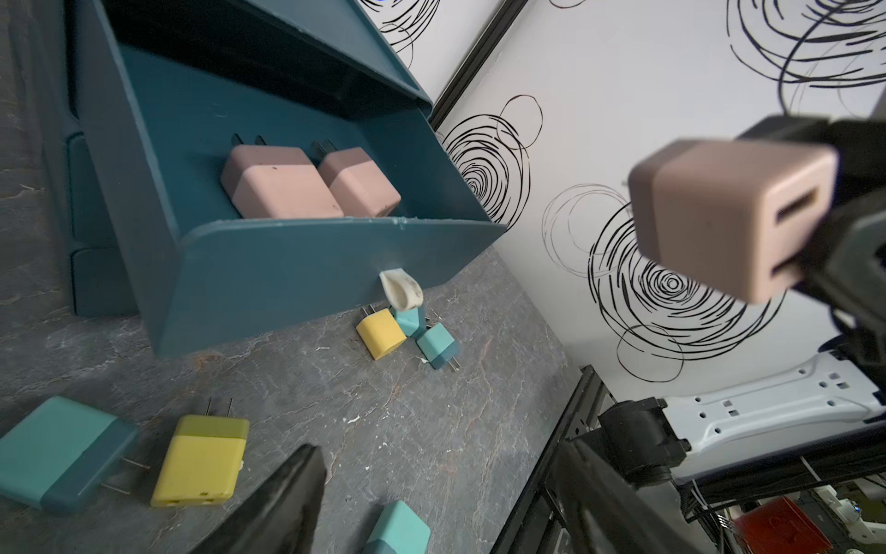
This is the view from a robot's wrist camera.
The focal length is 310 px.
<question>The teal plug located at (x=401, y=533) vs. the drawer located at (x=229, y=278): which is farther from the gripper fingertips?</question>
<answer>teal plug</answer>
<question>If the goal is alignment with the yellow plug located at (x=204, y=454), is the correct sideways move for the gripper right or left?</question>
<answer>left</answer>
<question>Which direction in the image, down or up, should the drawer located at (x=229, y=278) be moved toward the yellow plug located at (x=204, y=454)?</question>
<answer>down</answer>
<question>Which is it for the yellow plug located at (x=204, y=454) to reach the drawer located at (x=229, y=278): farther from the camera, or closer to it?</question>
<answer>closer</answer>
